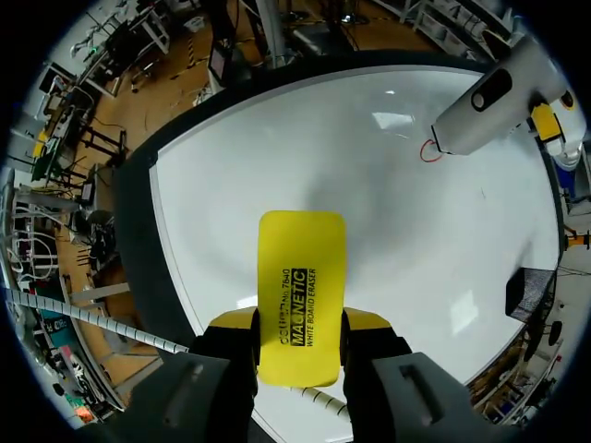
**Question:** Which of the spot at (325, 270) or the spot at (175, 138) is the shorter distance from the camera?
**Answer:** I'd say the spot at (325, 270).

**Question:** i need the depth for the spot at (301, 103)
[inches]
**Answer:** About 8.5 inches.

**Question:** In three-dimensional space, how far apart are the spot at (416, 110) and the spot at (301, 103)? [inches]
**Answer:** I'd say 6.4 inches.

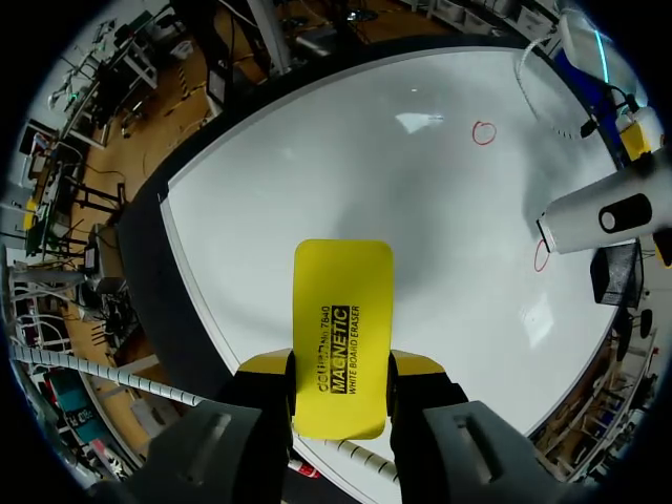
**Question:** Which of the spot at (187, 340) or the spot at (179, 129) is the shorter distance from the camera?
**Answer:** I'd say the spot at (187, 340).

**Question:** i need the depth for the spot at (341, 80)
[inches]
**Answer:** About 8.1 inches.

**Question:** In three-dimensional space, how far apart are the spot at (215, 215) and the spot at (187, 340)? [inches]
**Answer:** I'd say 5.9 inches.

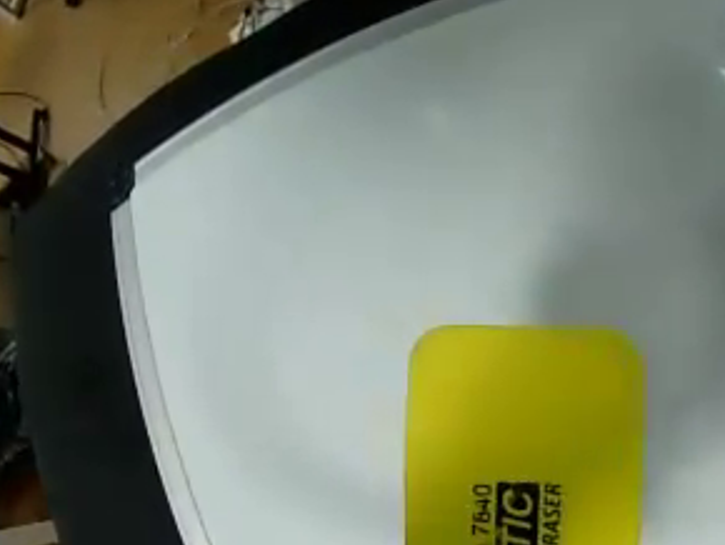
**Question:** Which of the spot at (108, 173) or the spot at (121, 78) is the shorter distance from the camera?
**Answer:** I'd say the spot at (108, 173).

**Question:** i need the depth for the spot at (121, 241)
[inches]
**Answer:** About 11.5 inches.

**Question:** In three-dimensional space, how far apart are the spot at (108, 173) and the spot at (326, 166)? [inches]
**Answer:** I'd say 6.6 inches.

